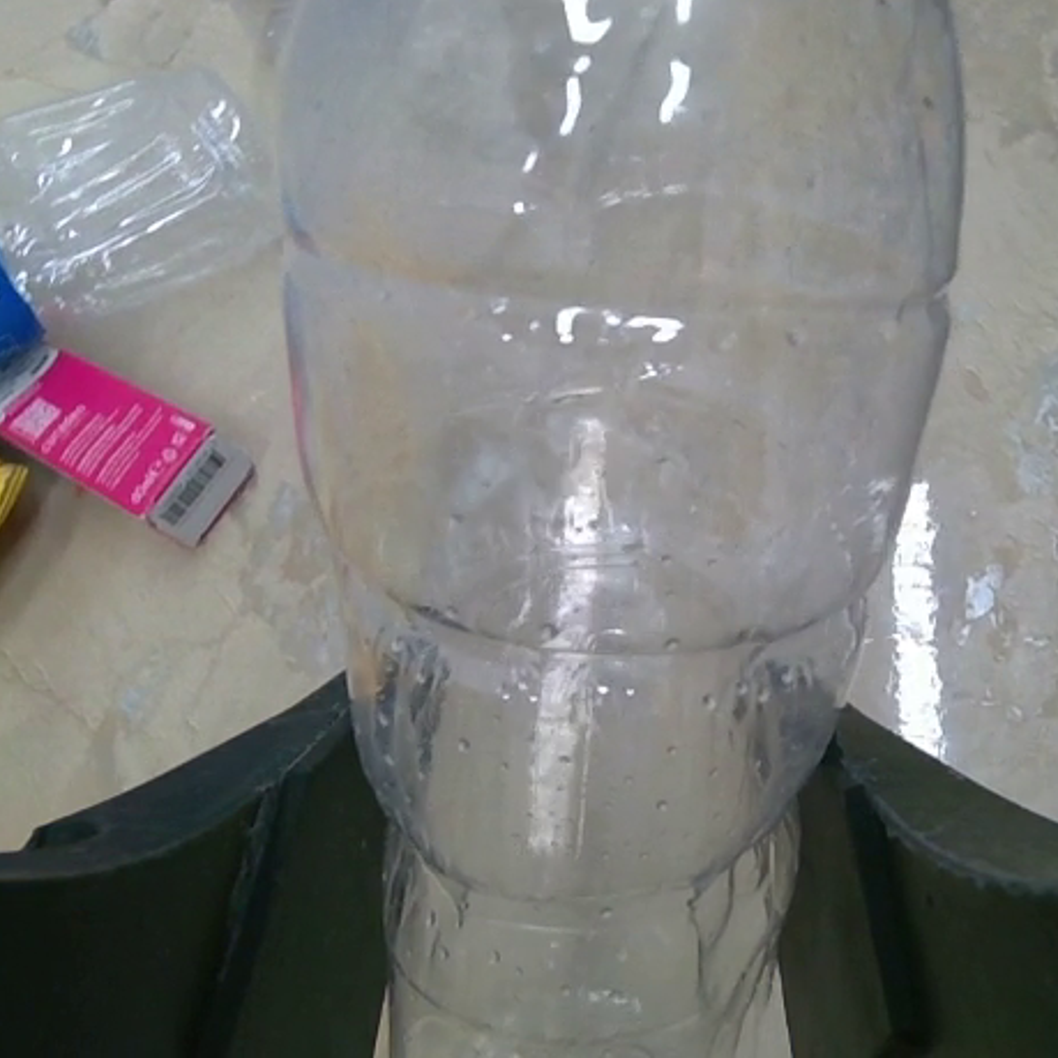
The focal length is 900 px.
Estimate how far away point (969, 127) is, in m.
0.363
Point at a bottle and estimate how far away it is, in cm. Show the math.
Location: (84, 206)
Edges: (18, 114), (97, 319)
Span in the image = √((97 − 18)² + (319 − 114)²) = 220 px
Real span ≈ 7.1 cm
Depth = focal length × real span / span in the image = 900 × 7.1 / 220 = 29.0 cm
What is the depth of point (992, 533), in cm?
29.7
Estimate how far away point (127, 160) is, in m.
0.308
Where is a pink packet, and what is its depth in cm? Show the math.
Location: (100, 429)
Edges: (65, 476), (121, 378)
Span in the image = √((121 − 65)² + (476 − 378)²) = 113 px
Real span ≈ 3.7 cm
Depth = focal length × real span / span in the image = 900 × 3.7 / 113 = 29.5 cm
